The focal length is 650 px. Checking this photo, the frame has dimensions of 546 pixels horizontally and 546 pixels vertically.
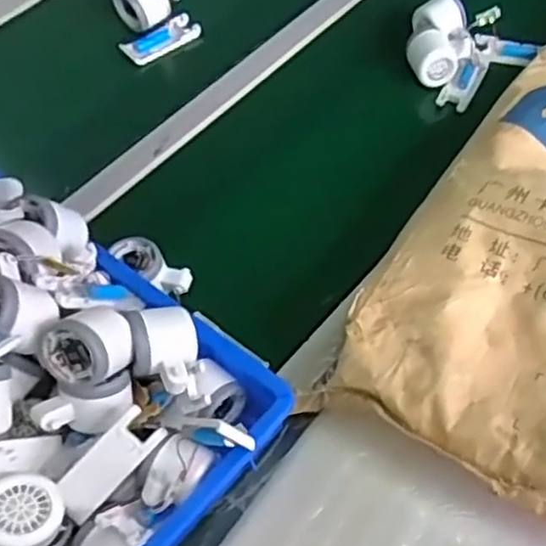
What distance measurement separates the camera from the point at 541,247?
60.6 centimetres

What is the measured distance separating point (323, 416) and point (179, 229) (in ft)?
1.043

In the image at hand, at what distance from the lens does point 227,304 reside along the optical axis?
0.779m

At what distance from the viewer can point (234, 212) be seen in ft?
2.801

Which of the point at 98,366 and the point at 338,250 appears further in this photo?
the point at 338,250

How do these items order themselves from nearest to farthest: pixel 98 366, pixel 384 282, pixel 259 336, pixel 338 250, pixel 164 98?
pixel 98 366 < pixel 384 282 < pixel 259 336 < pixel 338 250 < pixel 164 98

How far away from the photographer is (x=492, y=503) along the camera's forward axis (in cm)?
54.8

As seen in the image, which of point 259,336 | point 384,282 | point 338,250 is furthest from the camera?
point 338,250

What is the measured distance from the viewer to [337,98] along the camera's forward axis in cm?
91.1

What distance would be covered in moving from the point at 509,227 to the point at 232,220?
35.4 centimetres

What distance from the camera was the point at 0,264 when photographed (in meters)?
0.608

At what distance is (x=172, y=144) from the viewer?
0.888 m

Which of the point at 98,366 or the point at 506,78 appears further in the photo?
the point at 506,78

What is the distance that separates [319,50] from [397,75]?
4.33 inches

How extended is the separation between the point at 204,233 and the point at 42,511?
402 mm

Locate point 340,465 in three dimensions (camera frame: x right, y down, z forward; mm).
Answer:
(64, 183, 598)

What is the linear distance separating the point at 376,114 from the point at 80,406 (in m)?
0.536

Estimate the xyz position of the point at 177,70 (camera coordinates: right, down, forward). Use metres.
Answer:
(-0.123, -0.284, 1.053)

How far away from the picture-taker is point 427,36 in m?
0.890

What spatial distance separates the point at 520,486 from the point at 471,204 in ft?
0.951

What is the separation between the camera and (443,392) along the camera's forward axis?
571 millimetres

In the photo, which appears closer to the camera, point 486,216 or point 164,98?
point 486,216

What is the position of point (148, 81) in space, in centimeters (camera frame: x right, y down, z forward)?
(-16.1, -26.0, 103.5)
